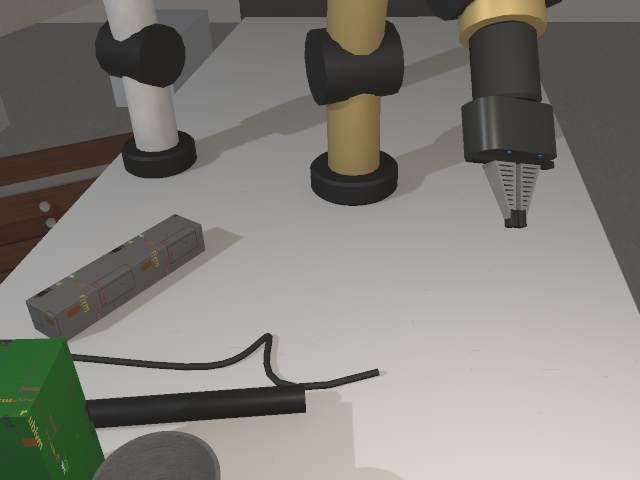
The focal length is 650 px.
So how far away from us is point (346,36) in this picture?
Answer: 780 mm
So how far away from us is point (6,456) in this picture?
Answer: 403 mm
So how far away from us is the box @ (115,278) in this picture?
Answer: 702 mm
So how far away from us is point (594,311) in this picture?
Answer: 684 mm
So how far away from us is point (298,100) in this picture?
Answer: 1235 mm
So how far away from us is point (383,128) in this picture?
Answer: 1108 mm
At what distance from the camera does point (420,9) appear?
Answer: 1710 mm
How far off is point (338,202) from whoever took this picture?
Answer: 888 mm
